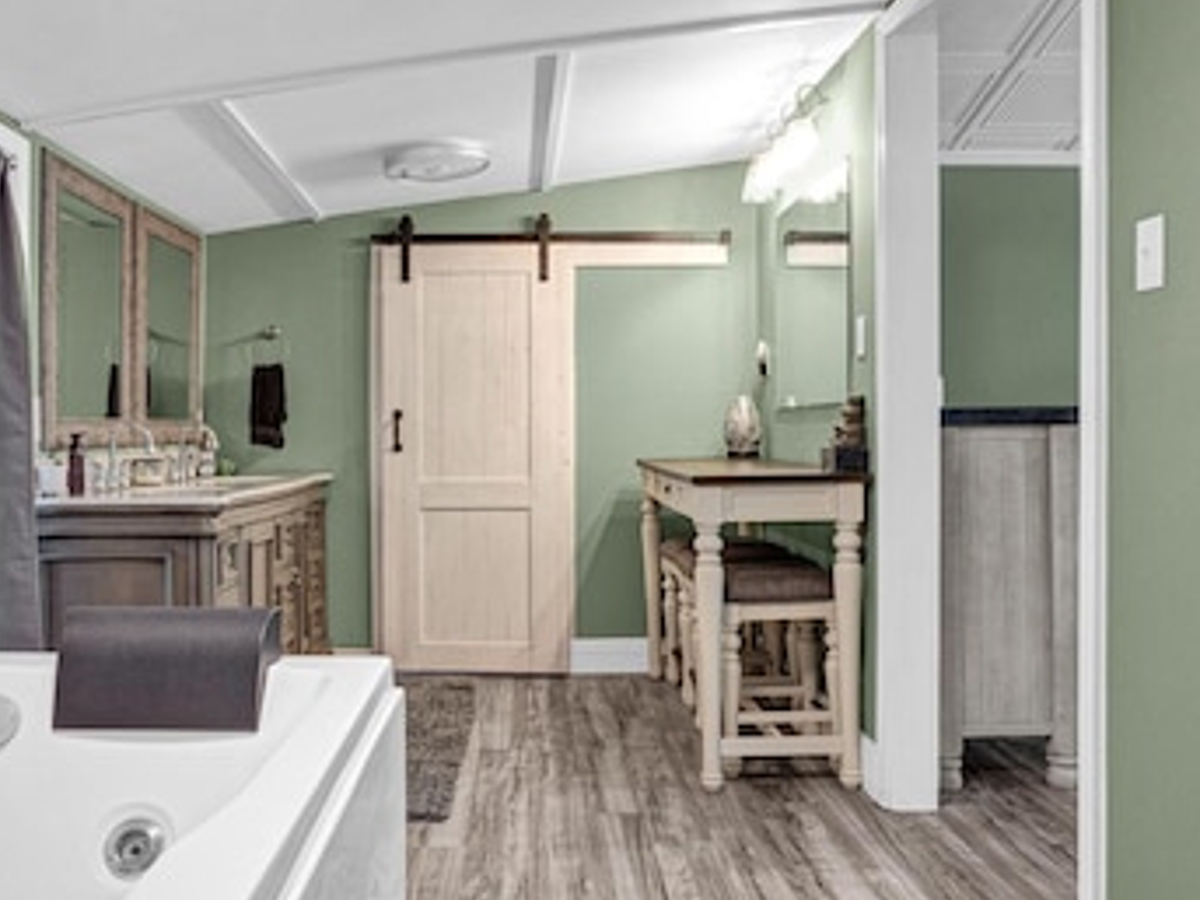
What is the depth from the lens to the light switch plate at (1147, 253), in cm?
192.3
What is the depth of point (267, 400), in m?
5.348
